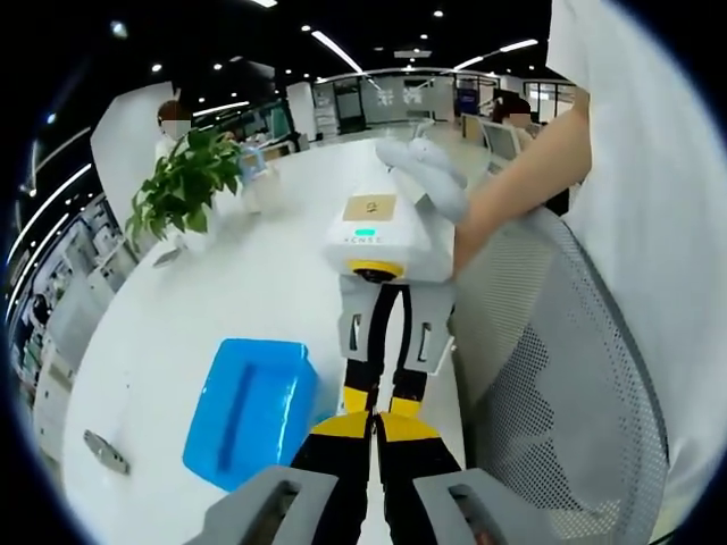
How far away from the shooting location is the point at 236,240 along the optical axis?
544 millimetres

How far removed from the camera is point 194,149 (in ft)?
1.247

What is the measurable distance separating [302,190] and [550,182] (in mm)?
728

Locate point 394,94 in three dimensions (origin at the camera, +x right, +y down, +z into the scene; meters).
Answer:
(0.396, -4.503, 4.010)

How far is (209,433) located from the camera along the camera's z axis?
0.599ft

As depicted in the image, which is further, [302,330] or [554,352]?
[302,330]

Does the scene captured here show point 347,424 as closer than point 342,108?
Yes

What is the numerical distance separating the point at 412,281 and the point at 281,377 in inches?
8.23

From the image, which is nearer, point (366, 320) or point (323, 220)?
point (366, 320)

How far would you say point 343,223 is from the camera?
10.7 centimetres

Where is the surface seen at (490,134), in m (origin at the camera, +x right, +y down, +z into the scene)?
(0.731, -1.037, 1.173)

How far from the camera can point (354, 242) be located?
0.103 m

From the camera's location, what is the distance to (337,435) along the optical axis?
0.077 metres

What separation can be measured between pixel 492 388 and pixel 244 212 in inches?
32.01

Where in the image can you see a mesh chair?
(568,375)

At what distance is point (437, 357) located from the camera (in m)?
0.151

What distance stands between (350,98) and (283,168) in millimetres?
4755

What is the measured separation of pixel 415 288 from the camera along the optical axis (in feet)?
0.513
